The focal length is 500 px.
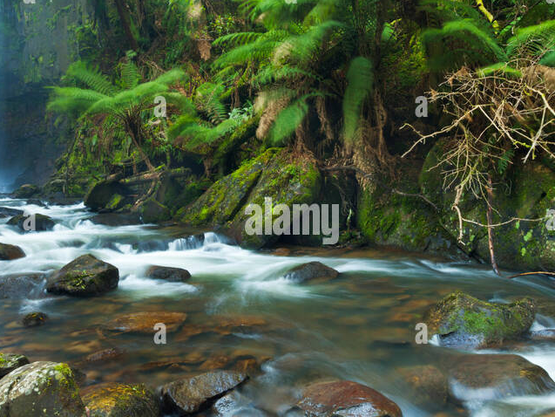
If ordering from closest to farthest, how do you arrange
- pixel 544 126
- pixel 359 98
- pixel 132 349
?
pixel 132 349 < pixel 544 126 < pixel 359 98

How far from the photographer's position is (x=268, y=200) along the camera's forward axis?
8696 mm

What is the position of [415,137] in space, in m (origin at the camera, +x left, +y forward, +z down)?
(-2.26, 8.31, -1.12)

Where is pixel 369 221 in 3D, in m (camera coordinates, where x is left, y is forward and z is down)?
(-1.56, 8.39, 0.25)

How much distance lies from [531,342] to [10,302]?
571 cm

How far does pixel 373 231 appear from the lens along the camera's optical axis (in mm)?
8288

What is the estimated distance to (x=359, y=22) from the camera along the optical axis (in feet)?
25.3

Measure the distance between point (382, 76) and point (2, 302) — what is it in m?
6.25

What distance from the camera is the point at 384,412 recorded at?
3.10 m

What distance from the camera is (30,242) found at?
9.43m

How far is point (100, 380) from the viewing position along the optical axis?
12.6 ft

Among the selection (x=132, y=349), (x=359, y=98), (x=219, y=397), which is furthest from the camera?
(x=359, y=98)

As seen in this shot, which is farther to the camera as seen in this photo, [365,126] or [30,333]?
[365,126]

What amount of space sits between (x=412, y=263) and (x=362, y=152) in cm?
206

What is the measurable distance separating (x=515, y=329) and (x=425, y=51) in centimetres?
430

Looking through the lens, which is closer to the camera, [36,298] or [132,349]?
[132,349]

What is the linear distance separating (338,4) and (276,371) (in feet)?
18.4

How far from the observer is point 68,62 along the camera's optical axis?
19.3 m

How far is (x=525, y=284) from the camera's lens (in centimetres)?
574

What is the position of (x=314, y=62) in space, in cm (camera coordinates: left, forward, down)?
(-60, 828, -227)

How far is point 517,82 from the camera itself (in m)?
5.85

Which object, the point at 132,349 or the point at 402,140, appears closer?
the point at 132,349

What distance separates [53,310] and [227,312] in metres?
1.98
